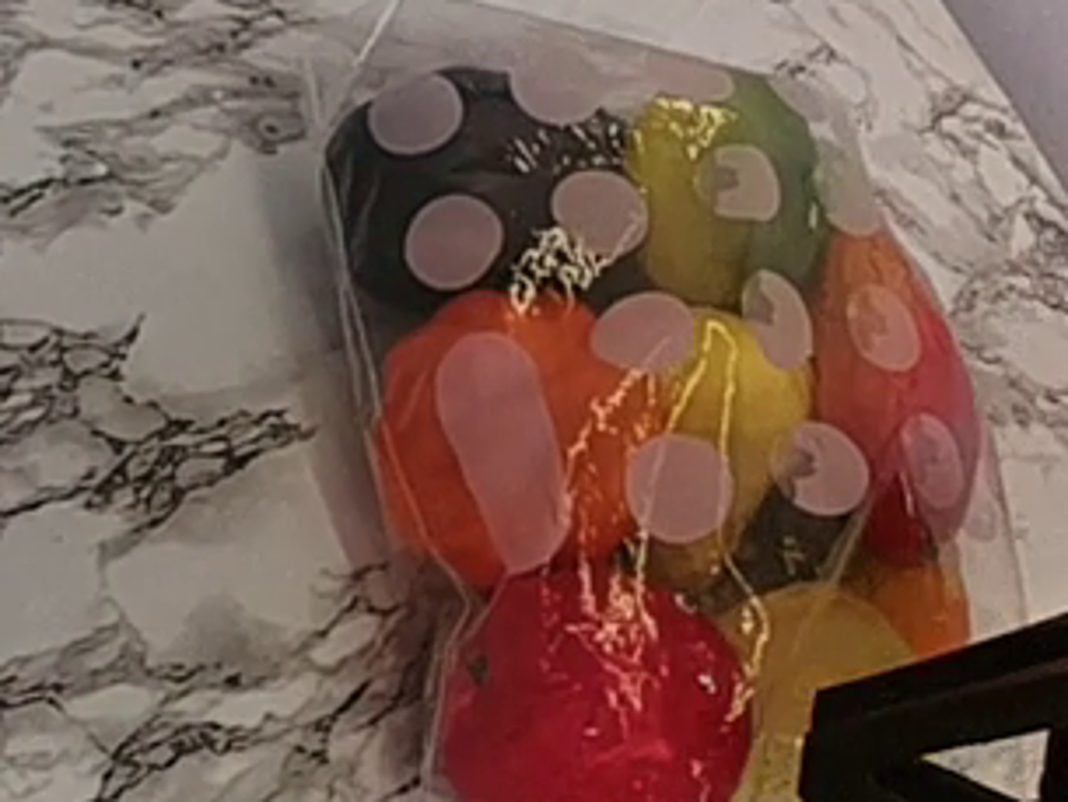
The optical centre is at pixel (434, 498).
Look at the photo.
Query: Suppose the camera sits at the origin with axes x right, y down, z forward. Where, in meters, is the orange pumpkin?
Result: (0.013, -0.017, 0.281)
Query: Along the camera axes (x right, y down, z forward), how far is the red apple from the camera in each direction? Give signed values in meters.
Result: (0.035, 0.050, 0.261)
